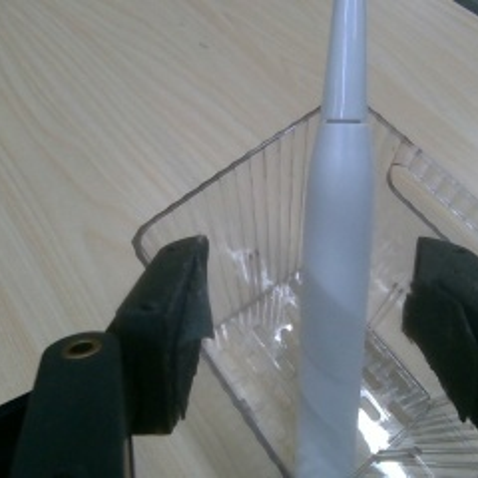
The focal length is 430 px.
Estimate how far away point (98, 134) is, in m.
0.28
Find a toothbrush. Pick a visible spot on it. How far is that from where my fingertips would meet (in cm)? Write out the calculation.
Where the fingertips would meet: pixel (304, 272), depth ≈ 11.2 cm
Toothbrush: pixel (339, 186), depth ≈ 13.5 cm
Forward = object depth - fingertip depth = 13.5 - 11.2 = 2.3 cm
Right of the fingertips ≈ 1.3 cm
Down from the fingertips ≈ -2.5 cm
Distance = √(forward² + right² + down²) = √(2.3² + 1.3² + (-2.5)²) = 3.6 cm
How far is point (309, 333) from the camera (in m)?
0.15
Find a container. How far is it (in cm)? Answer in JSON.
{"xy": [243, 208], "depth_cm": 15.9}
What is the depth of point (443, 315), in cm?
8.8
